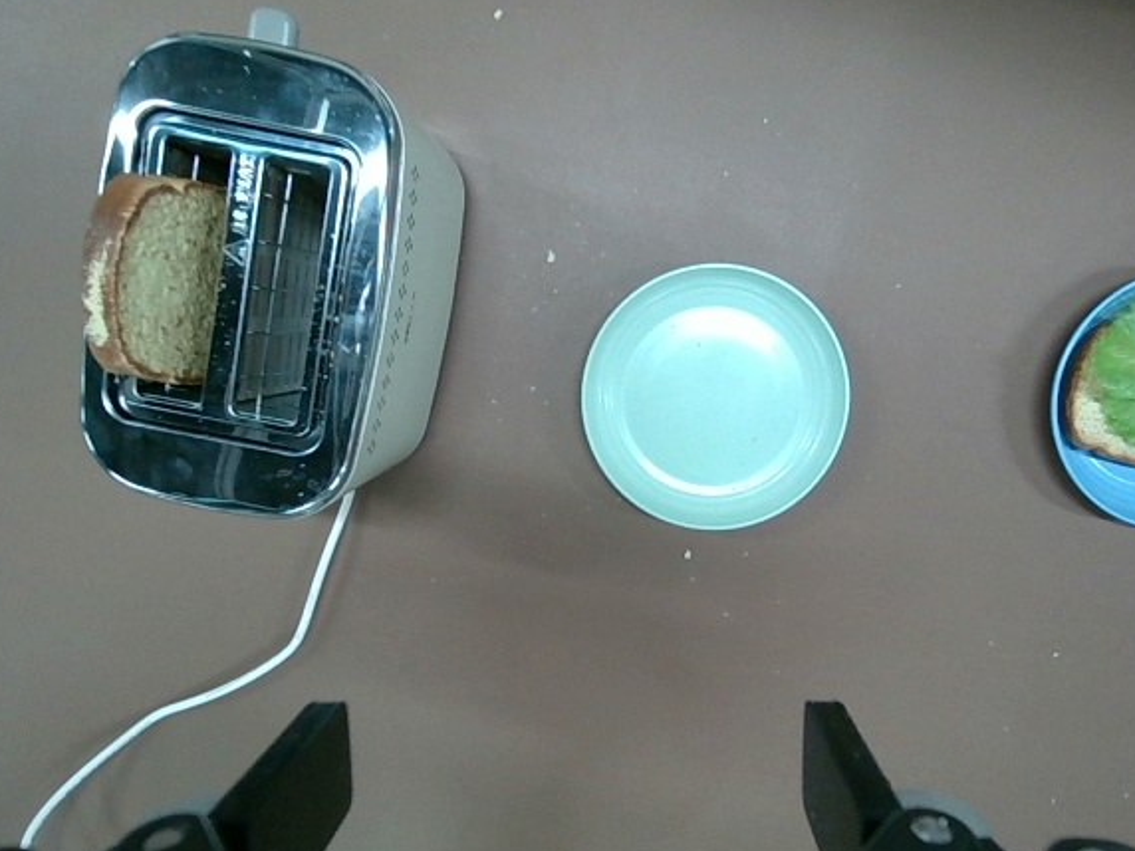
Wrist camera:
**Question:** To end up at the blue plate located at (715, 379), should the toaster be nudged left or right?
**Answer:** right

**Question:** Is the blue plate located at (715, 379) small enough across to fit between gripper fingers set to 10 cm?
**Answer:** No

